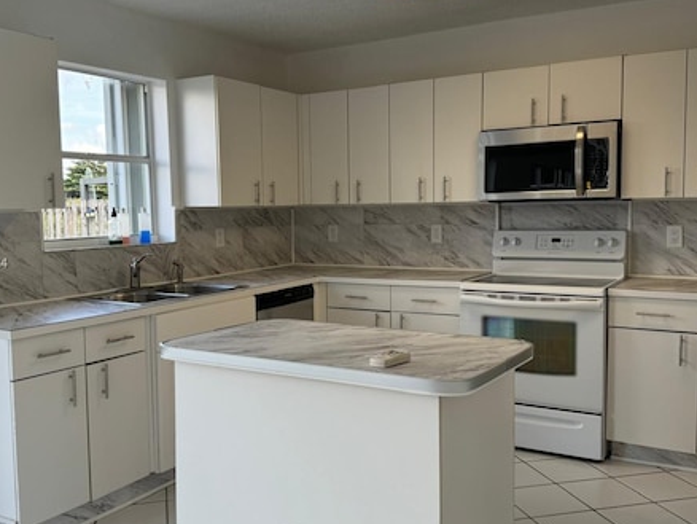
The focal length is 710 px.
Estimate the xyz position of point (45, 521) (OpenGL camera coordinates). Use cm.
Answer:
(-125, -107, -287)

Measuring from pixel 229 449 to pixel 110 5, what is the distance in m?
2.73

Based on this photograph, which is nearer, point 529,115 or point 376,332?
point 376,332

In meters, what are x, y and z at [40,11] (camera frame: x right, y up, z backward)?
(-1.52, 1.23, -3.44)

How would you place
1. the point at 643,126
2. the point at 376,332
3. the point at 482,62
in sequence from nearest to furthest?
the point at 376,332, the point at 643,126, the point at 482,62

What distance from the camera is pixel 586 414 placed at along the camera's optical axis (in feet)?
12.4

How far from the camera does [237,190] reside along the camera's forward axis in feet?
14.3

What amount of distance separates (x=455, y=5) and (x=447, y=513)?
10.2 ft

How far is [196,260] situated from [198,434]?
7.71ft

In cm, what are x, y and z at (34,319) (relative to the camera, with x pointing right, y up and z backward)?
(-132, -24, -292)

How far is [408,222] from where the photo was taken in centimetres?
494

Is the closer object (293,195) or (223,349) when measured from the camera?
(223,349)

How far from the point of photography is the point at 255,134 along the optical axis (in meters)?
4.51

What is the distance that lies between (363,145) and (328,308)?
110cm

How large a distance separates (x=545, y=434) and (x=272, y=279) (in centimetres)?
179

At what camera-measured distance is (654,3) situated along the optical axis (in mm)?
4107

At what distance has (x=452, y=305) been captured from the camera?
166 inches

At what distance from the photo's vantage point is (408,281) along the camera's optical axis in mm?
4335

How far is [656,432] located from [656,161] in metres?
1.41

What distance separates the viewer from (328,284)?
15.2ft

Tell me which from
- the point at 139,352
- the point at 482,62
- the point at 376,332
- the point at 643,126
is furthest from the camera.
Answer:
the point at 482,62

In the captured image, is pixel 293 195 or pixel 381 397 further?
pixel 293 195

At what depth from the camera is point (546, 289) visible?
12.6ft
